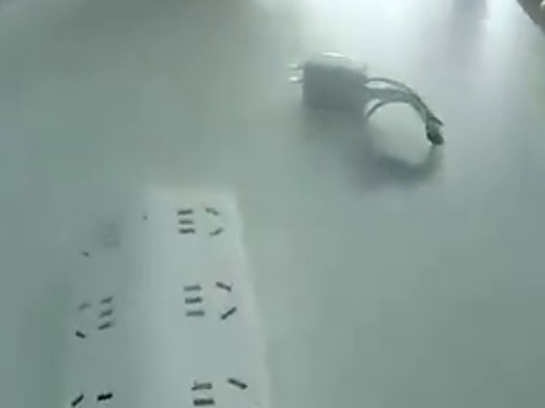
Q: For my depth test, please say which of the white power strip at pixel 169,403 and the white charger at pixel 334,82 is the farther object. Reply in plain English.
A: Depth comparison of the white power strip at pixel 169,403 and the white charger at pixel 334,82: the farther is the white charger.
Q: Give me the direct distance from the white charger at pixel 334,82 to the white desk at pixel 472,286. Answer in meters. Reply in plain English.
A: The distance from the white charger at pixel 334,82 to the white desk at pixel 472,286 is 0.17 meters.
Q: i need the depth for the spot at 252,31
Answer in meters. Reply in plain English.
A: The spot at 252,31 lies at roughly 0.41 meters from the camera.
